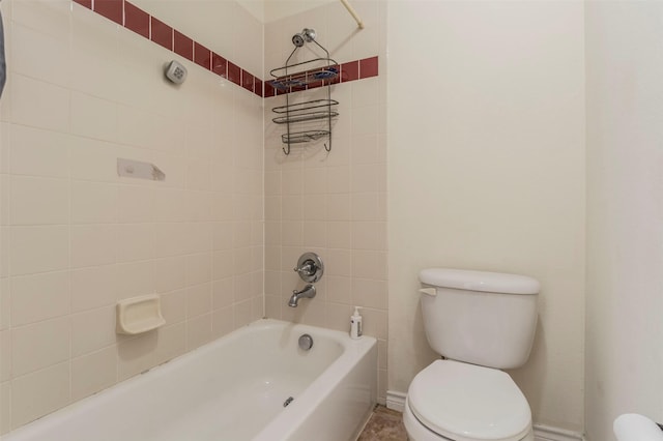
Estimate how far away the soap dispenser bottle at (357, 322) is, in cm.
163.2
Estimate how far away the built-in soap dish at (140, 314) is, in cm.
122.3
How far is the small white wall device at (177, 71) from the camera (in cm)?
131.5
